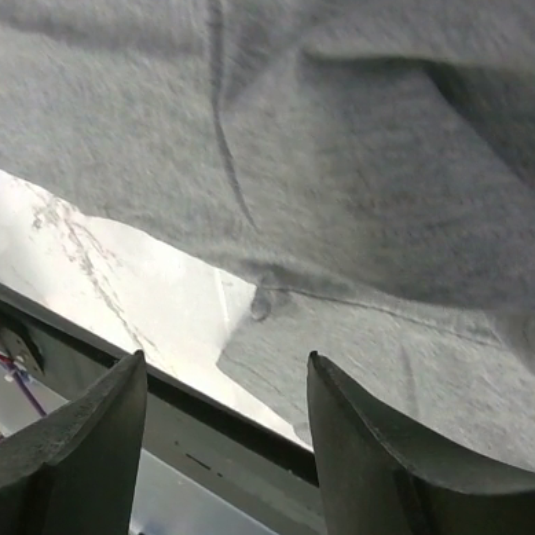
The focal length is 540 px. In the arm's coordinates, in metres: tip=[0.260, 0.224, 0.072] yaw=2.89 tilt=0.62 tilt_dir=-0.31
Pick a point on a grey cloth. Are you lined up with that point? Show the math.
Grey cloth: at (438, 132)
Where the gripper would land if lowered straight down: (328, 246)
Error right in the image ≈ 0.030 m
Error up in the image ≈ 0.069 m
Image right, in the arm's axes = (cos(yaw), sin(yaw)) = (cos(2.89), sin(2.89)) = (-0.969, 0.249)
Image up, in the arm's axes = (-sin(yaw), cos(yaw)) = (-0.249, -0.969)
Move = error right * image right + error up * image up = 0.030 * (-0.969, 0.249) + 0.069 * (-0.249, -0.969) = (-0.046, -0.059) m
New position = tip + move = (0.260, 0.224) + (-0.046, -0.059) = (0.214, 0.165) m
Length of the move = sqrt((-0.046)^2 + (-0.059)^2) = 0.075 m
Lined up (within 0.02 m)? 0.075 >= 0.02, so no
